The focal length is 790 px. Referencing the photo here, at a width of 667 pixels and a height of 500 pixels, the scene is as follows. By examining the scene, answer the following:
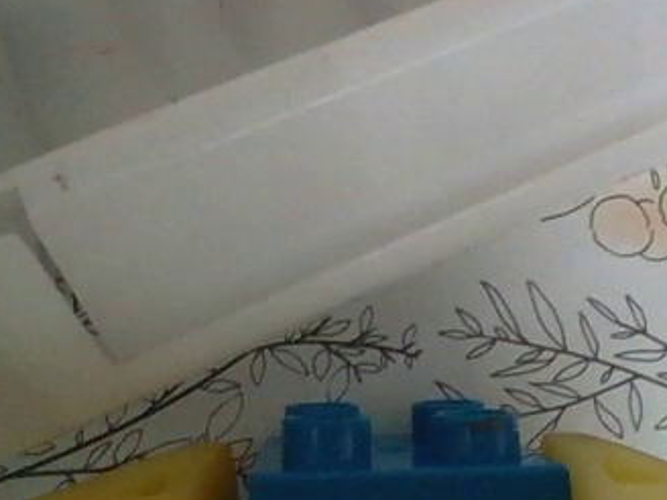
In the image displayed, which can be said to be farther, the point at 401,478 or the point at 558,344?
the point at 558,344

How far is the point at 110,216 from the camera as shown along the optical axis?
0.215ft

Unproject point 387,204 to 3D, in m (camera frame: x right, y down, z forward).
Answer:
(0.005, -0.004, 0.076)

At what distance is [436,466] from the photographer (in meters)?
0.083

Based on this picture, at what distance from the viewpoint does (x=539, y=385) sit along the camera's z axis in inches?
4.36

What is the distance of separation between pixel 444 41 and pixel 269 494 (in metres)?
0.048

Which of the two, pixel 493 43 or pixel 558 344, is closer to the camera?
pixel 493 43

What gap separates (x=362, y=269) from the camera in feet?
0.264

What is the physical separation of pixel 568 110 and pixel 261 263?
0.109ft

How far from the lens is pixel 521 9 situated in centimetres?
6.8

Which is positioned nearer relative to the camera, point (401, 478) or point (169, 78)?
point (401, 478)

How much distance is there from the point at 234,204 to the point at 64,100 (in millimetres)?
54

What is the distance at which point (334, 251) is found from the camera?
7.8cm

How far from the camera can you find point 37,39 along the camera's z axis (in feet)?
0.369

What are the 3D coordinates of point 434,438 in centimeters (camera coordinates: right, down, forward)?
(1.1, 2.0, 8.7)

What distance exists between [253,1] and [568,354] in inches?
2.69

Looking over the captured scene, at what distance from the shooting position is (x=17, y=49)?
0.368 ft

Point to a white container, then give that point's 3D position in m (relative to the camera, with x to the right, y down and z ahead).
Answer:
[387,167], at (0.005, -0.008, 0.073)
